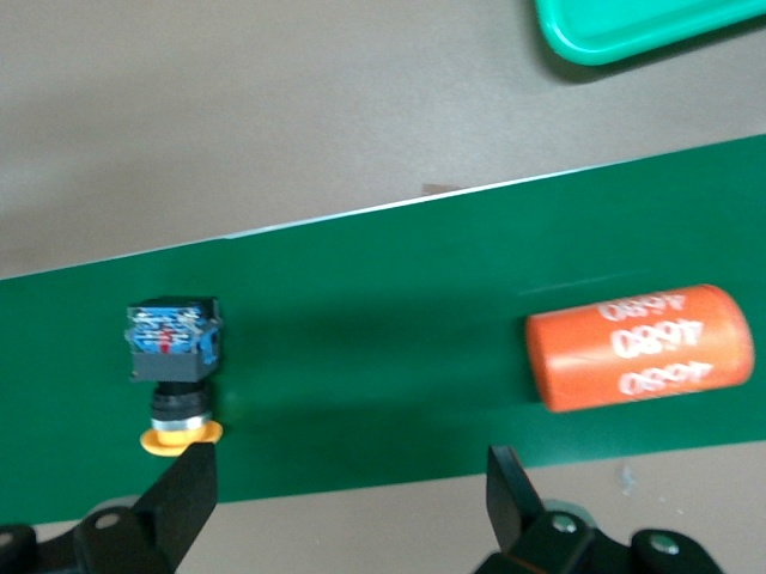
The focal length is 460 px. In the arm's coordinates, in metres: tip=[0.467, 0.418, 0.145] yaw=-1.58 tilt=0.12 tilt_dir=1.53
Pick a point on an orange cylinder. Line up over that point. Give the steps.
Orange cylinder: pixel (676, 341)
Spot straight below the gripper: (381, 386)
Offset right in the picture ≈ 0.131 m
Offset up in the picture ≈ 0.032 m
Picture right, in the arm's axes = (cos(yaw), sin(yaw)) = (cos(-1.58), sin(-1.58)) = (-0.009, -1.000)
Picture up, in the arm's axes = (-sin(yaw), cos(yaw)) = (1.000, -0.009)
Move = offset right × picture right + offset up × picture up = 0.131 × (-0.009, -1.000) + 0.032 × (1.000, -0.009) = (0.031, -0.131) m
New position = tip + move = (0.467, 0.418) + (0.031, -0.131) = (0.498, 0.287) m
Length of the move = √(0.031² + (-0.131)²) = 0.135 m
Lined up already (within 0.02 m)? 0.135 ≥ 0.02, so no
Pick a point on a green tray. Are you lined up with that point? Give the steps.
Green tray: pixel (591, 32)
Spot straight below the gripper: (381, 386)
Offset right in the picture ≈ 0.121 m
Offset up in the picture ≈ 0.196 m
Picture right, in the arm's axes = (cos(yaw), sin(yaw)) = (cos(-1.58), sin(-1.58)) = (-0.009, -1.000)
Picture up, in the arm's axes = (-sin(yaw), cos(yaw)) = (1.000, -0.009)
Move = offset right × picture right + offset up × picture up = 0.121 × (-0.009, -1.000) + 0.196 × (1.000, -0.009) = (0.195, -0.123) m
New position = tip + move = (0.467, 0.418) + (0.195, -0.123) = (0.662, 0.295) m
Length of the move = √(0.195² + (-0.123)²) = 0.231 m
Lined up (within 0.02 m)? 0.231 ≥ 0.02, so no
